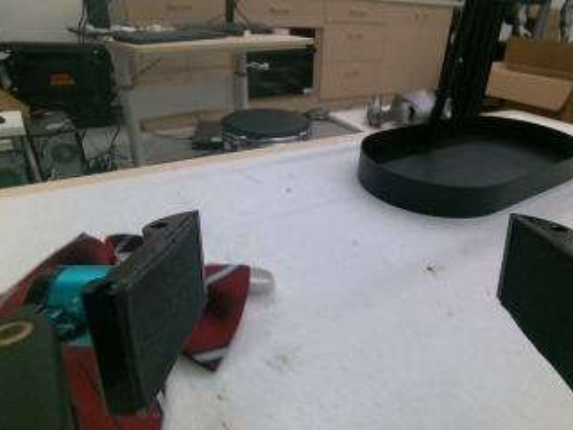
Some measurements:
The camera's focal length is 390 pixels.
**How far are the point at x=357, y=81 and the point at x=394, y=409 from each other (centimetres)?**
321.6 cm

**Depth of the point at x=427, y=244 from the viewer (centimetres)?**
29.1 cm

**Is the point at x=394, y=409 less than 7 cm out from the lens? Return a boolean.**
false

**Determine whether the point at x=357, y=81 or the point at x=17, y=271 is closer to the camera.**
the point at x=17, y=271

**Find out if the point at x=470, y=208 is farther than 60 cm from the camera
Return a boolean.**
false

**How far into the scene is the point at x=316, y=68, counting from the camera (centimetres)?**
291.2 cm

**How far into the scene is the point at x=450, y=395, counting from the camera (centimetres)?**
17.9 cm

